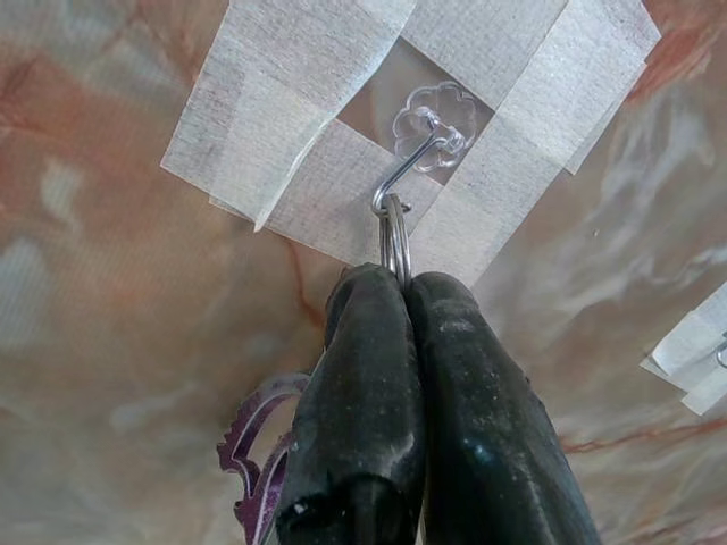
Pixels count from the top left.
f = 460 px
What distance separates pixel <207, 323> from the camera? 13.0 centimeters
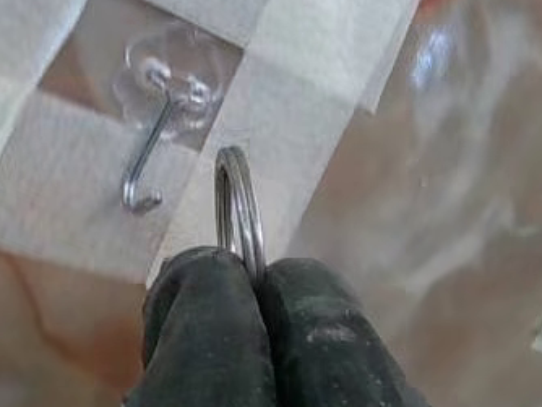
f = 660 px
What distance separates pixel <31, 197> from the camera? 12.6 centimeters
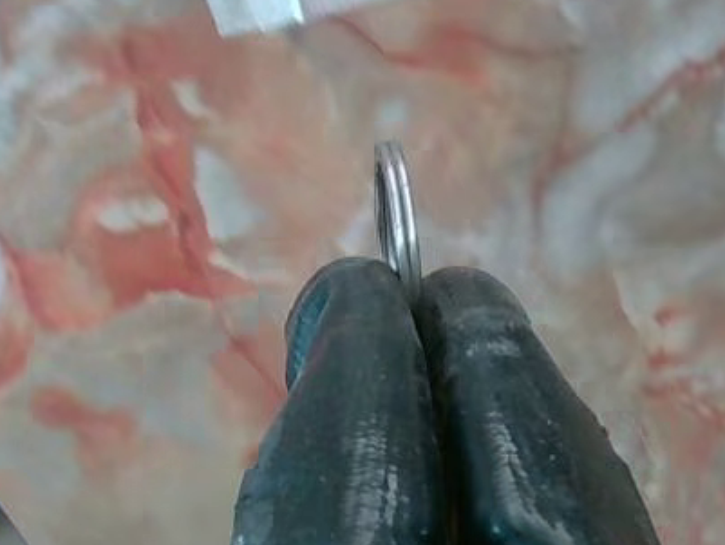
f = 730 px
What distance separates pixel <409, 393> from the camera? 6.4 centimeters
